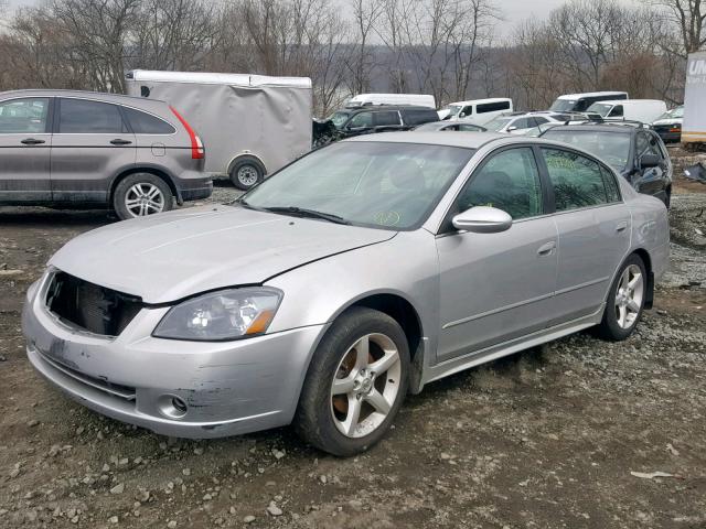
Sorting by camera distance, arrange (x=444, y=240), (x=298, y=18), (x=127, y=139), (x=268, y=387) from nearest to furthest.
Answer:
(x=268, y=387)
(x=444, y=240)
(x=127, y=139)
(x=298, y=18)

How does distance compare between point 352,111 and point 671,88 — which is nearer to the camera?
point 352,111

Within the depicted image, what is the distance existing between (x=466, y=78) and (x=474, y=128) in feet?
101

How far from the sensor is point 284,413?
2.92 m

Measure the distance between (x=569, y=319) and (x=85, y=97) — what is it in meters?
6.60

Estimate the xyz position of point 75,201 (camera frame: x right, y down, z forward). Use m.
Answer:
(-3.39, -0.77, 8.38)

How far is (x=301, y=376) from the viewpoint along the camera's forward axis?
2.92 meters

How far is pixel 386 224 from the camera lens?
11.9 ft

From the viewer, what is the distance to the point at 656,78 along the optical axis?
154 ft

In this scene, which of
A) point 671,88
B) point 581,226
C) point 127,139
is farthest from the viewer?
point 671,88

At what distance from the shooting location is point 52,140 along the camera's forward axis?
8.18 m

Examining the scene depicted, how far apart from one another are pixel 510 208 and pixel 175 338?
7.20 ft

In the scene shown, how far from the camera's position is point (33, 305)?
3.38 meters

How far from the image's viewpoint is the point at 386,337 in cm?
327

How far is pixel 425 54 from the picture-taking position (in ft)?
158

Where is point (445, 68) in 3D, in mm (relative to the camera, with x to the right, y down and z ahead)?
(6548, -13919, 48781)

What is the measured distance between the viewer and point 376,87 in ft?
147

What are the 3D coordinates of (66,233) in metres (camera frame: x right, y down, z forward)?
(-3.44, -0.38, 8.26)

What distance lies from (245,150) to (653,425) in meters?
11.9

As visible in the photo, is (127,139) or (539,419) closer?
(539,419)

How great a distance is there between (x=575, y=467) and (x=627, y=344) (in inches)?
82.2

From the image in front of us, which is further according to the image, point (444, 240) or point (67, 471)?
point (444, 240)

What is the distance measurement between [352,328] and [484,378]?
1.51m
